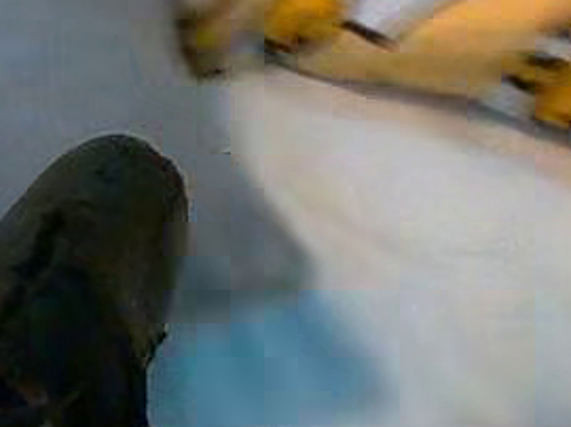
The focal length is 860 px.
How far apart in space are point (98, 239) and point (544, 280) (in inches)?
10.71

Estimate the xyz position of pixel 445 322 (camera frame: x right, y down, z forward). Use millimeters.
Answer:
(61, 41, 329)

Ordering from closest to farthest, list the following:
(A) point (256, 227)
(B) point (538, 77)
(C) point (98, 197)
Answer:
(C) point (98, 197), (A) point (256, 227), (B) point (538, 77)

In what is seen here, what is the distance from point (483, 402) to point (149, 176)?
9.53 inches

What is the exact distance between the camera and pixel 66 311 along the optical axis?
0.073 meters

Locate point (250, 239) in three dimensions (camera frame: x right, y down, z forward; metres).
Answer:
(-0.010, 0.008, 0.267)

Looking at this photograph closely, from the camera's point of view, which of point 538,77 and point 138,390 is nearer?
point 138,390

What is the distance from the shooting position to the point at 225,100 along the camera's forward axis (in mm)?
442

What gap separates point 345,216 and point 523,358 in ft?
0.322

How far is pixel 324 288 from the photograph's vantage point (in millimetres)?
352

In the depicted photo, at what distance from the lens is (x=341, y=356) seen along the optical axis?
33.5 cm

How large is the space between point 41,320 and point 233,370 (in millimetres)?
277

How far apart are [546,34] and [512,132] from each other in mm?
51

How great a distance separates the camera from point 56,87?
11.06 inches

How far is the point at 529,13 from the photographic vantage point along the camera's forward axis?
355 millimetres

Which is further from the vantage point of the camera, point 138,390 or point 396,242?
point 396,242

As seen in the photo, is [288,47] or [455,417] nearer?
[455,417]

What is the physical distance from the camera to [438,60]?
37.5cm

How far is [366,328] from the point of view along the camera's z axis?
1.106ft

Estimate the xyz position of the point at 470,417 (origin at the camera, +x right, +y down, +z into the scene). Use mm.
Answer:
(66, 73, 311)

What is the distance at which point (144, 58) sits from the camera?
0.307 meters

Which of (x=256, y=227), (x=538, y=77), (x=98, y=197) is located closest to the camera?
(x=98, y=197)

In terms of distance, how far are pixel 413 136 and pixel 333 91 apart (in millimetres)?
55
